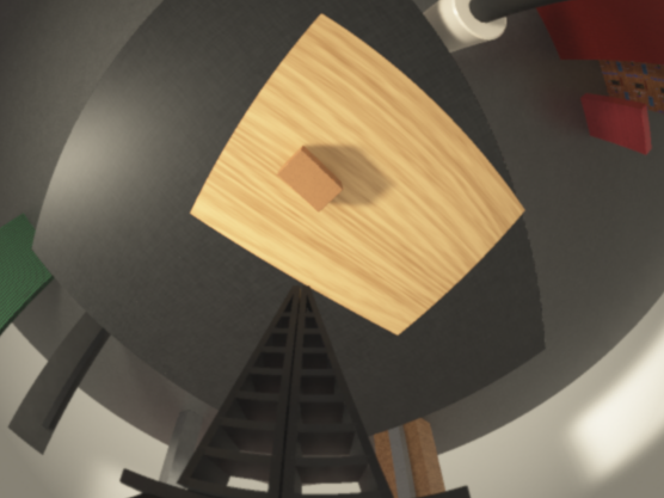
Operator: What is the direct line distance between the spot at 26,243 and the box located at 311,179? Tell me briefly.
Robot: It comes to 223.5cm.
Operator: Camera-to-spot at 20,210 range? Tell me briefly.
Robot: Maybe 105.4cm.
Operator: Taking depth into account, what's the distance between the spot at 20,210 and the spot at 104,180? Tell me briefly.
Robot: Approximately 206.9cm.
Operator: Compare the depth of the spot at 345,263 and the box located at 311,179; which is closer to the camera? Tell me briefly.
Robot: Closer: the box located at 311,179
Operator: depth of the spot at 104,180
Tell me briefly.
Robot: It's about 34.0cm away.
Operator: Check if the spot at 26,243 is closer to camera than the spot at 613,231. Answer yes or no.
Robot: Yes.
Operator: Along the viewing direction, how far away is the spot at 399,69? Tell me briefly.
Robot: 29.2cm or so.
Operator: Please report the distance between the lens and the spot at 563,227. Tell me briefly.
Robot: I'd estimate 128.3cm.
